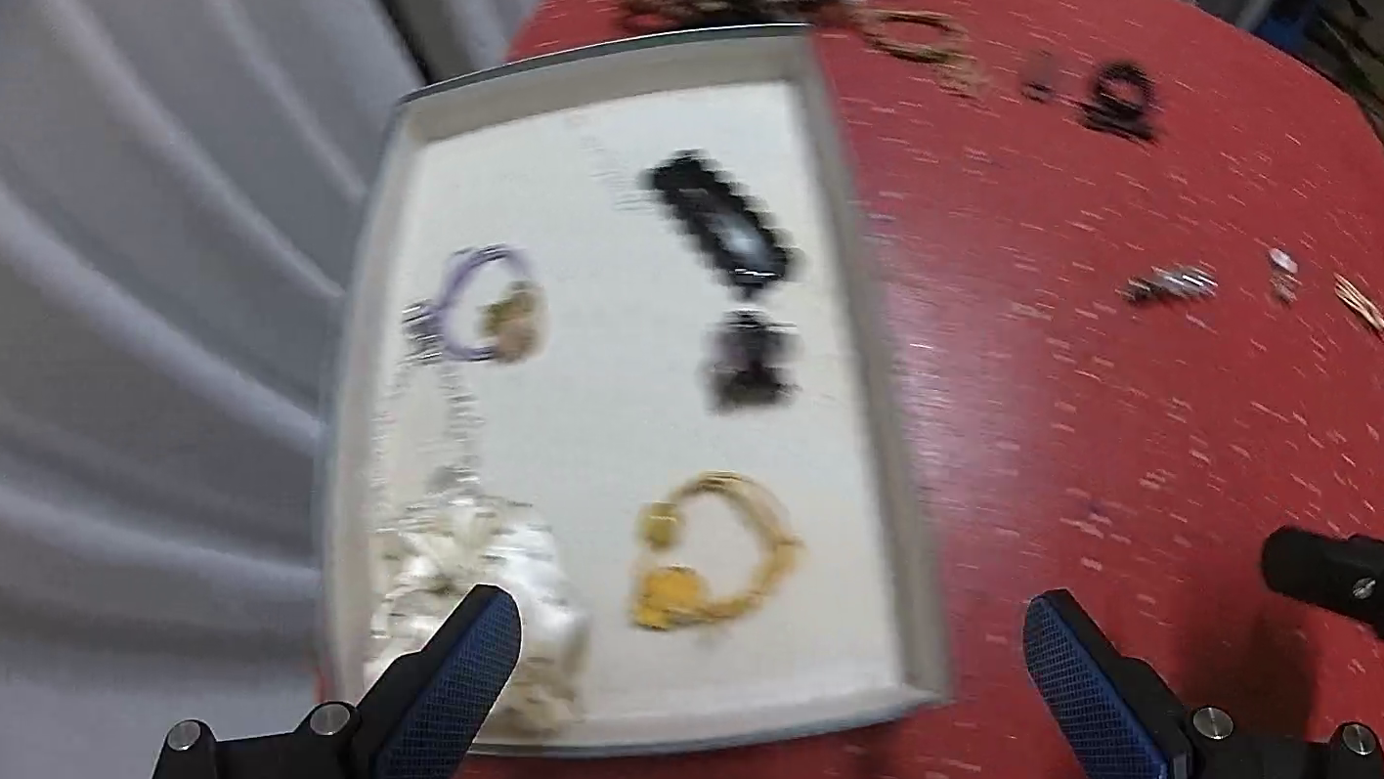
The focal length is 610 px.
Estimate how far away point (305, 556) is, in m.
0.398
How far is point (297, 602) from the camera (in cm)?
35.8
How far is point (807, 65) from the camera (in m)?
0.249
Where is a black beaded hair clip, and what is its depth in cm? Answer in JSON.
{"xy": [710, 206], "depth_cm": 24.2}
